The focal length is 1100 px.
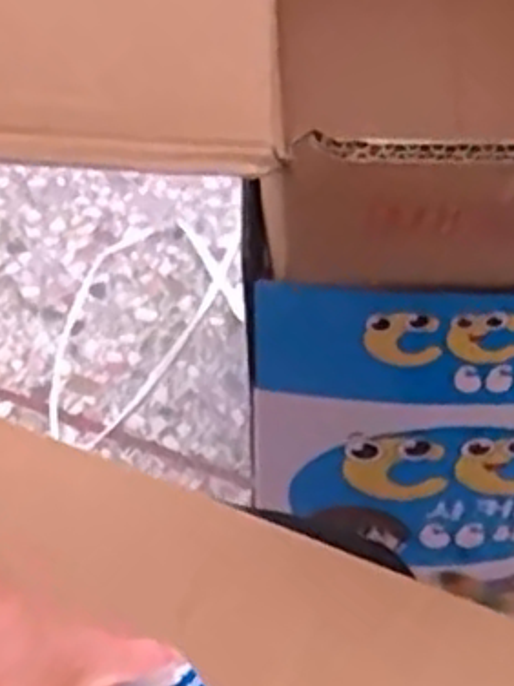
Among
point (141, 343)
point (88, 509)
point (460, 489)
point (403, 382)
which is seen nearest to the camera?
point (88, 509)

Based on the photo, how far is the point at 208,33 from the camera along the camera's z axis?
0.500 meters

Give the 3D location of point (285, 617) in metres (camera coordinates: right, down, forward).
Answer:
(0.011, 0.102, 0.408)

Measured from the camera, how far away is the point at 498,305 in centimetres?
66.1

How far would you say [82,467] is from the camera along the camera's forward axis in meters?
0.450

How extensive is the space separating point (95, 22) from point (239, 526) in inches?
9.01

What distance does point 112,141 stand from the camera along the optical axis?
48.0 centimetres

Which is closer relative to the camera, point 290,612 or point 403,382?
point 290,612

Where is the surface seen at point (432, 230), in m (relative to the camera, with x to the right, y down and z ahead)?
(0.089, -0.057, 0.556)

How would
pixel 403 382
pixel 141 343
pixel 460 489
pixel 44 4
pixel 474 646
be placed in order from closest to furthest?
pixel 474 646
pixel 44 4
pixel 403 382
pixel 460 489
pixel 141 343

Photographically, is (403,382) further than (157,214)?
No

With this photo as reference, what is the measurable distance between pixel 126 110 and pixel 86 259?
884 millimetres

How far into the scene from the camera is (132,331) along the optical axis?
128.6cm

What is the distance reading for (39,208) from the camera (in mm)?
1401

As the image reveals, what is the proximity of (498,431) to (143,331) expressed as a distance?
0.602 metres

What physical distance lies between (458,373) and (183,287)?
65.1cm

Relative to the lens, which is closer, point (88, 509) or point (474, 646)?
point (474, 646)

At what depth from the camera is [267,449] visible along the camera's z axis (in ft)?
2.598

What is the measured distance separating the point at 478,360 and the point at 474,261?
125 mm

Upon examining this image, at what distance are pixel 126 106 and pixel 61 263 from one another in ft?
2.908

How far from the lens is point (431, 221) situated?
54.1cm

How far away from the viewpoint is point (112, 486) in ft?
1.459

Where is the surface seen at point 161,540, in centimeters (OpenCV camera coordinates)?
(-3.7, 7.6, 42.7)
